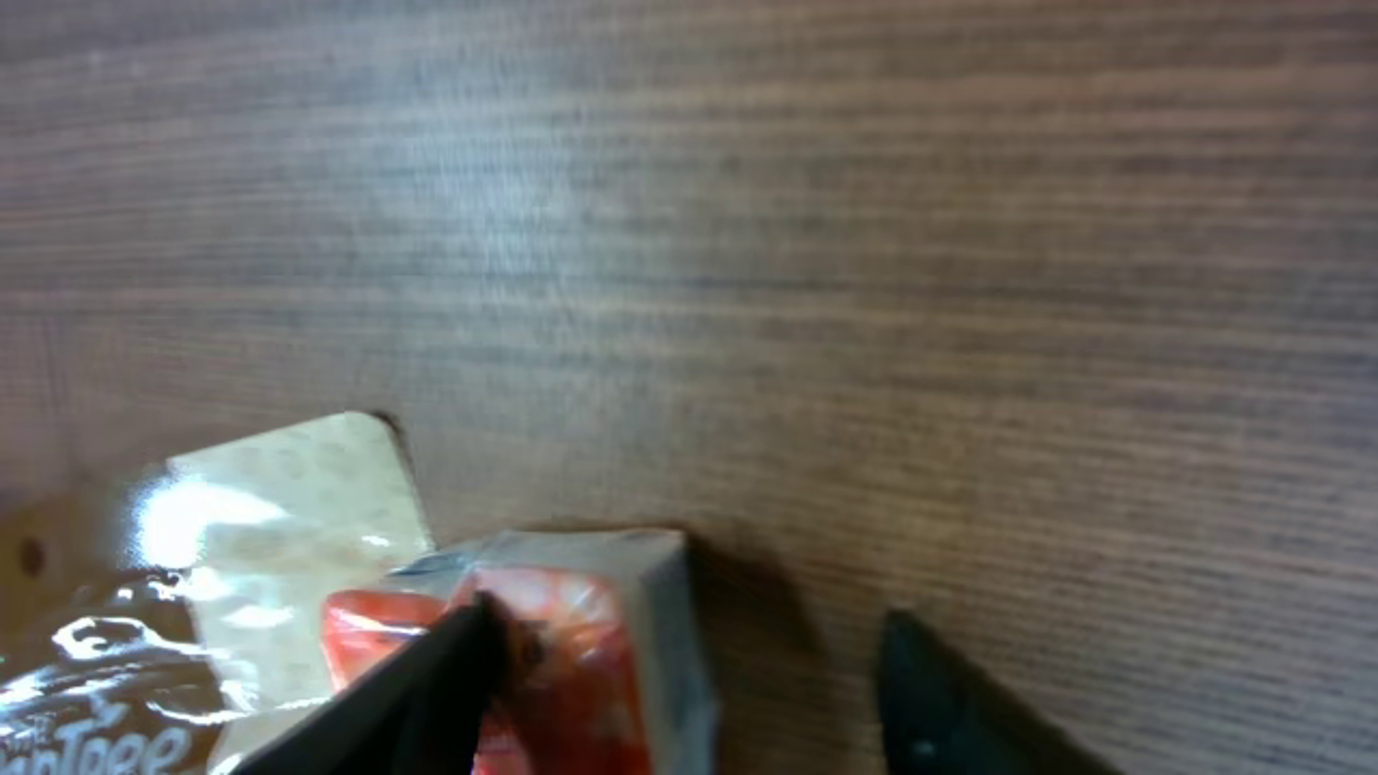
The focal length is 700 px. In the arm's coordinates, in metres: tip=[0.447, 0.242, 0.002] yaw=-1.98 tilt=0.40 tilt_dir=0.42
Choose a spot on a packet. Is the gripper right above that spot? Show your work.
Packet: pixel (606, 711)
Spot straight below the gripper: (681, 641)
Gap right in the image ≈ -0.007 m
Gap up in the image ≈ -0.005 m
Image right, in the arm's axes = (cos(yaw), sin(yaw)) = (cos(-1.98), sin(-1.98)) = (-0.398, -0.917)
Image up, in the arm's axes = (-sin(yaw), cos(yaw)) = (0.917, -0.398)
Move = gap right * image right + gap up * image up = -0.007 * (-0.398, -0.917) + (-0.005) * (0.917, -0.398) = (-0.002, 0.008) m
Target = tip + move = (0.447, 0.242) + (-0.002, 0.008) = (0.445, 0.250) m
Distance to move = sqrt((-0.002)^2 + 0.008^2) = 0.008 m
Lined up (within 0.02 m)? 0.008 < 0.02, so yes
